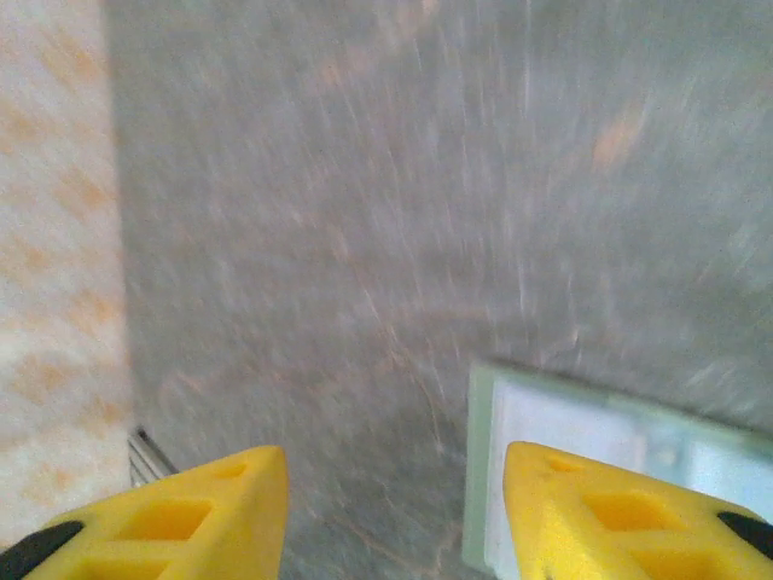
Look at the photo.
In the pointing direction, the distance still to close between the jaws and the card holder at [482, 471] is 4 in.
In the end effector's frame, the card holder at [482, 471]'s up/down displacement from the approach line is 4 in down.
